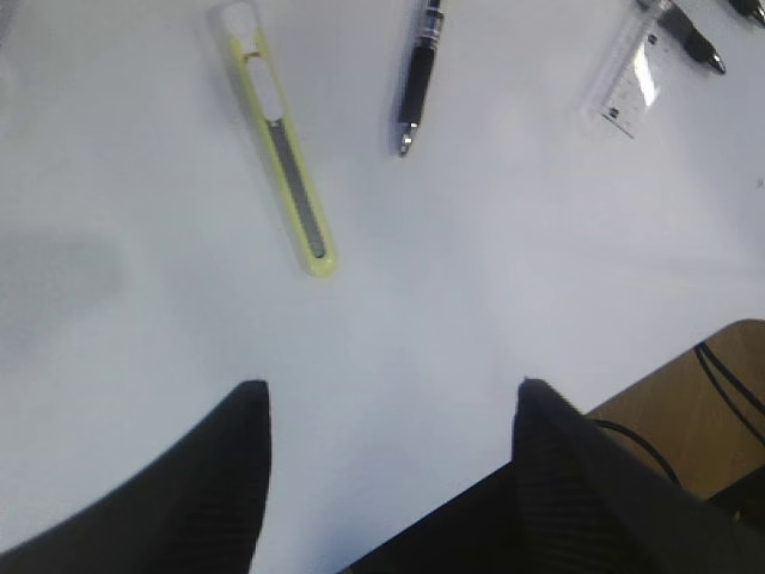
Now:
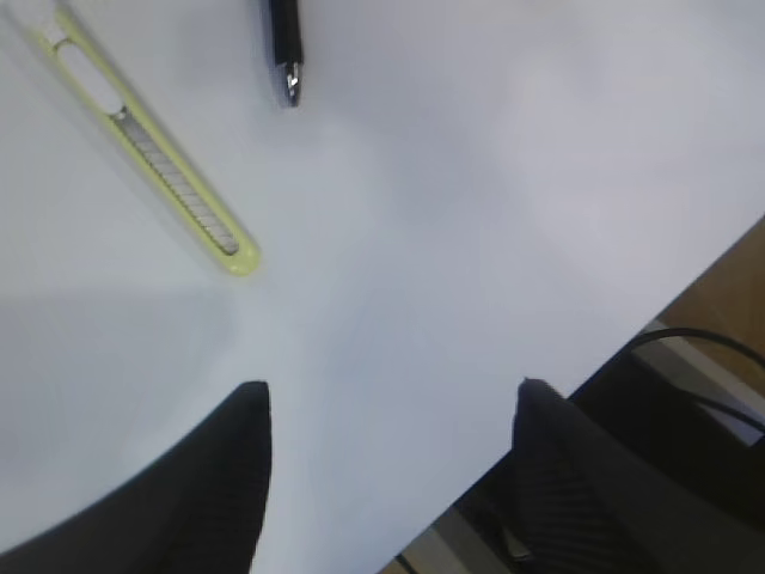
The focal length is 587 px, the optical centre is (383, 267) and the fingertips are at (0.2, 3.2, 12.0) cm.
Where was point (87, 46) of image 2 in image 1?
[270, 63]
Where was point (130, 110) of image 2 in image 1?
[283, 122]
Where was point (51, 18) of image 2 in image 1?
[251, 33]
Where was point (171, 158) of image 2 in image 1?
[299, 168]
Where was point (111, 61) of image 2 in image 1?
[277, 80]
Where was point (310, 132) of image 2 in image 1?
[406, 180]
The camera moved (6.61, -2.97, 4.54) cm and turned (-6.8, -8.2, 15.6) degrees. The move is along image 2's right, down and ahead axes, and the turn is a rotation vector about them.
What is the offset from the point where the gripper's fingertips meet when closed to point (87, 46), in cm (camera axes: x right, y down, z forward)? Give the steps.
Match in image 1: (270, 63)
Lens distortion: small
Corrected for the turn = (270, 63) rotated by (6.8, 8.2, -15.6) degrees = (290, 16)
Disparity in x = 290 - 87 = 203 px
Pixels from centre = 290 - 383 = -93 px
Depth = (focal length × move right - pixels from centre × move ahead) / disparity = (587 × 6.61 - (-93) × 4.54) / 203 = (3880.07 - (-422.22)) / 203 = 4302.29 / 203 = 21.2 cm
Right of the camera = (x - centre x) × depth / focal length = (87 - 383) × 21.2 / 587 = -10.7 cm
Down from the camera = (y - centre y) × depth / focal length = (46 - 267) × 21.2 / 587 = -8.0 cm
Offset = (right, down, depth) - fingertips = (-10.7, -8.0, 21.2) - (0.2, 3.2, 12.0) = (-10.9, -11.2, 9.2) cm
Between the fingers? no
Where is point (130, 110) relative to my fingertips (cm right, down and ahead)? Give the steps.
Match in image 1: (283, 122)
Lens distortion: small
Corrected for the turn = (283, 122) rotated by (6.8, 8.2, -15.6) degrees = (320, 72)
Disparity in x = 320 - 130 = 190 px
Pixels from centre = 320 - 383 = -63 px
Depth = (focal length × move right - pixels from centre × move ahead) / disparity = (587 × 6.61 - (-63) × 4.54) / 190 = (3880.07 - (-286.02)) / 190 = 4166.09 / 190 = 21.9 cm
Right of the camera ≈ -9.3 cm
Down from the camera ≈ -5.8 cm
Offset = (right, down, depth) - fingertips = (-9.3, -5.8, 21.9) - (0.2, 3.2, 12.0) = (-9.5, -9.0, 9.9) cm
Between the fingers? no
